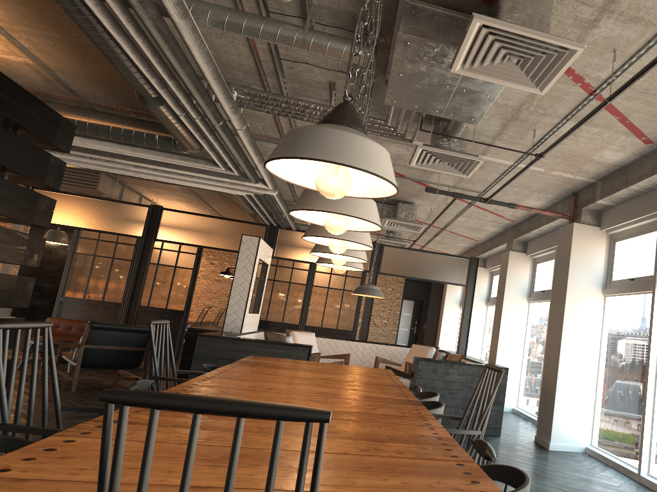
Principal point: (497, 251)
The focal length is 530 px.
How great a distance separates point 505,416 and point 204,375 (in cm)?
590

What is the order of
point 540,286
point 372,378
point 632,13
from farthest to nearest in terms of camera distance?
point 540,286
point 372,378
point 632,13

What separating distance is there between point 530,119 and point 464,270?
6.54 m

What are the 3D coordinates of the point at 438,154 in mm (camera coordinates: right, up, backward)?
(-537, 873, -4814)

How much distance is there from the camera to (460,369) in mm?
6498

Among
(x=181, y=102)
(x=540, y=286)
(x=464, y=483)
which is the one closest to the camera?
(x=464, y=483)

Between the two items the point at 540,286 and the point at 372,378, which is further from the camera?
the point at 540,286

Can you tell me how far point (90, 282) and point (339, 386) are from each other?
381 inches

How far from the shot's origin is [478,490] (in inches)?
54.3

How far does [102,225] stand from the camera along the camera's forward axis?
9.29 m

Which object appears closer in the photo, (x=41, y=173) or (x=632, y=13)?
(x=632, y=13)

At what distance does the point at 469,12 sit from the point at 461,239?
26.5 ft

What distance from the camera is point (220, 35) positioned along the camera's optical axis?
12.8 ft

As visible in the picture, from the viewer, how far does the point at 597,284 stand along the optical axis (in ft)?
21.3

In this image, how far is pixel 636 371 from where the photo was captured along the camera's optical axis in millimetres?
5597

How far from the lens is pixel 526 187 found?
267 inches

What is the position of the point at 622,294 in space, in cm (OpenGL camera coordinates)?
(144, -49, -613)

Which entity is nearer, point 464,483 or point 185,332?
point 464,483

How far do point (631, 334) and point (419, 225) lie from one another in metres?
3.79

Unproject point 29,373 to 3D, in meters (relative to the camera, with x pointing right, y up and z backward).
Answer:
(-5.93, -1.55, -6.77)

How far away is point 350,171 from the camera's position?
1.65m

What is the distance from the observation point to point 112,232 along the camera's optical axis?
30.5 ft

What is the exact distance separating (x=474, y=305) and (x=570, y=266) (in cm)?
560
